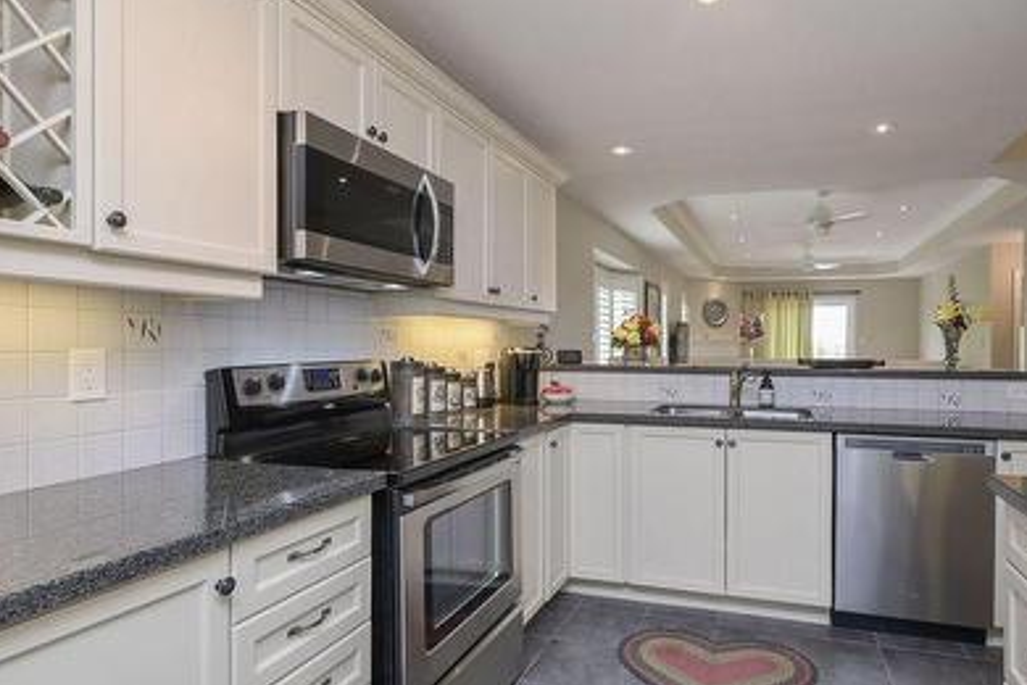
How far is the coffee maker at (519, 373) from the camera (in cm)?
330.1
